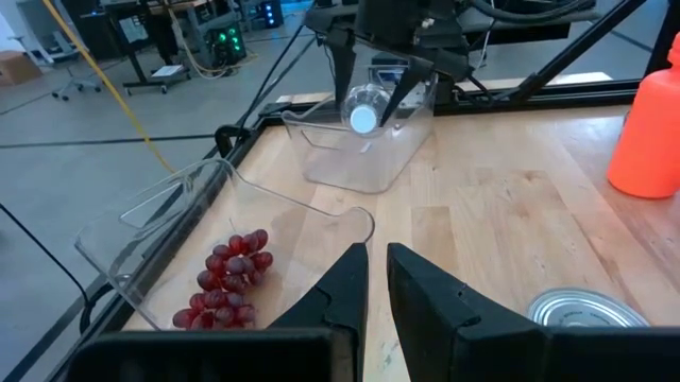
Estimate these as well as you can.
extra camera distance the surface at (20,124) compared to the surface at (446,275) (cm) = 383.9
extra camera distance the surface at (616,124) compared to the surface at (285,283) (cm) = 18.1
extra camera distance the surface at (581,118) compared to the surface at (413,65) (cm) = 24.4
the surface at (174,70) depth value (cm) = 430.0
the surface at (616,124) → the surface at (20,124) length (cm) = 538.9
